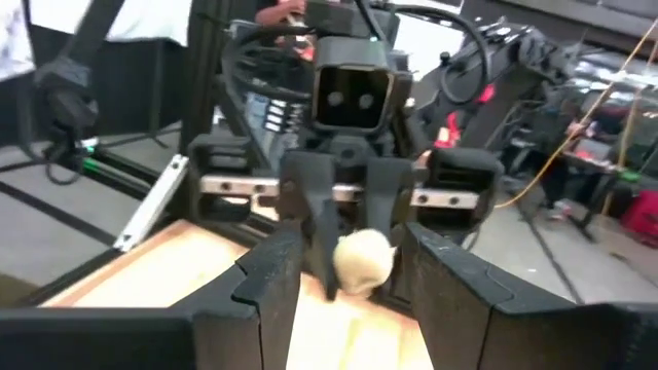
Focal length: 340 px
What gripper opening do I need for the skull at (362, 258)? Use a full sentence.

The estimated width of the skull at (362, 258) is 2.6 centimeters.

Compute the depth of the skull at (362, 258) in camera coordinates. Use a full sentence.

Seen from the camera, the skull at (362, 258) lies at a depth of 12.6 centimeters.

